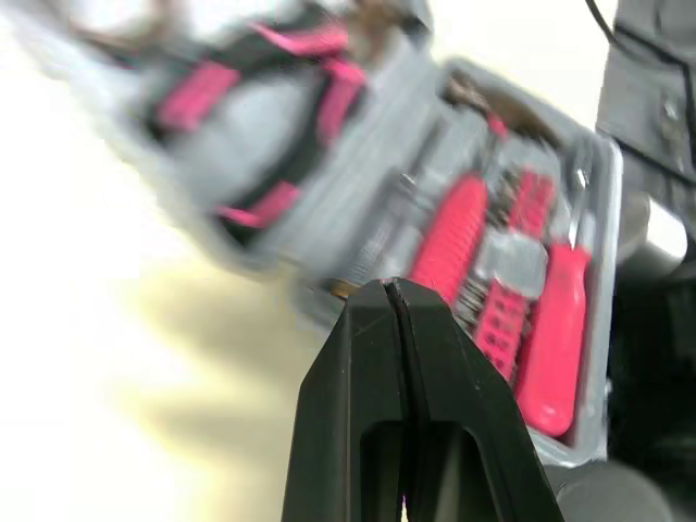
Ranking the surface at [359, 334] and the surface at [312, 113] by depth, the farther comes out as the surface at [312, 113].
In this image, the depth of the surface at [488, 361] is roughly 66mm.
The camera sees the surface at [296, 330] at a depth of 146mm.
Going straight from the surface at [364, 133] to the surface at [481, 146] covers 65mm.
Straight-line distance, the surface at [385, 258] to the surface at [296, 330]: 45mm.
The distance between the lens and the surface at [481, 146] is 216mm.
